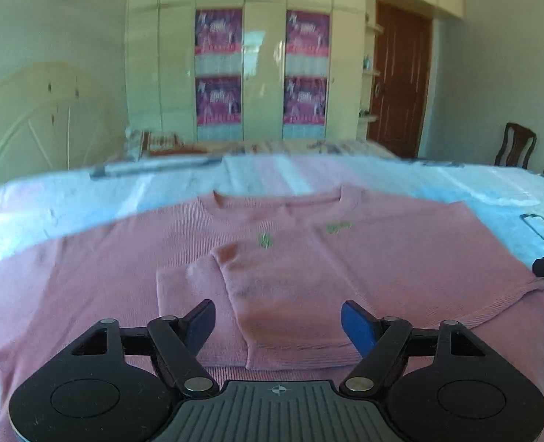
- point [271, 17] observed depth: 1.8m.
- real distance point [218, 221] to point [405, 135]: 3.5m.
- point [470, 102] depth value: 2.2m.
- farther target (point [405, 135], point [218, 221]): Point [405, 135].
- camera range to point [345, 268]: 0.2m.
